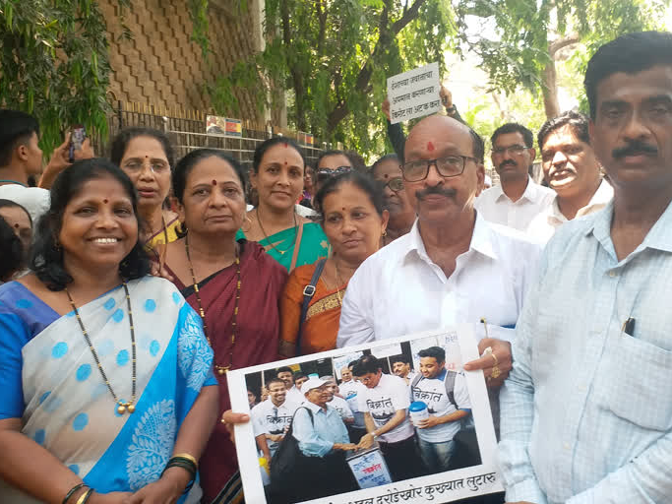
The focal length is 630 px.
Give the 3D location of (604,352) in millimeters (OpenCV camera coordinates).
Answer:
(720, 270, 1669)

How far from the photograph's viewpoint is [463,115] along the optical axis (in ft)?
73.2

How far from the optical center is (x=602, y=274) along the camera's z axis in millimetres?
1756

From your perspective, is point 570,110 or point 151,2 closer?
point 570,110

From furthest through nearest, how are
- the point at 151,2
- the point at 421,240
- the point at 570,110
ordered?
1. the point at 151,2
2. the point at 570,110
3. the point at 421,240

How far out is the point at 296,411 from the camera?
81.5 inches

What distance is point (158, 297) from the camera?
2382 millimetres

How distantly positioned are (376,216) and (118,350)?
4.87 feet

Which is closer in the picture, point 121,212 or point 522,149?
point 121,212

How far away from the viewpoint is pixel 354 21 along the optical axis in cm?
873

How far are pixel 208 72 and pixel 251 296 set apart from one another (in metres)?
7.76

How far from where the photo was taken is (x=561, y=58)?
72.4ft

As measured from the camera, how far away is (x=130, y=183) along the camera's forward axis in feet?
7.99

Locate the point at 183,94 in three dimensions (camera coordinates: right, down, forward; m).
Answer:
(-2.24, -2.32, 9.23)

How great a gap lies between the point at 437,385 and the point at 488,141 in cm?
3200

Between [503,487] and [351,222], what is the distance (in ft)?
4.84

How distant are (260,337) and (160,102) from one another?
6.73 metres

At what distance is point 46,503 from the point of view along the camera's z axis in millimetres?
2027

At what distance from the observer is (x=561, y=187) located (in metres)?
4.47

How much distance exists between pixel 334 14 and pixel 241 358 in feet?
26.9

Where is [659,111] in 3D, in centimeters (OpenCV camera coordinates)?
(87, -38, 167)

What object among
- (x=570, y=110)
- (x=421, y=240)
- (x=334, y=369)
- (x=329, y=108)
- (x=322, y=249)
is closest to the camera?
(x=334, y=369)

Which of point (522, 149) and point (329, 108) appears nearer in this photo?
point (522, 149)
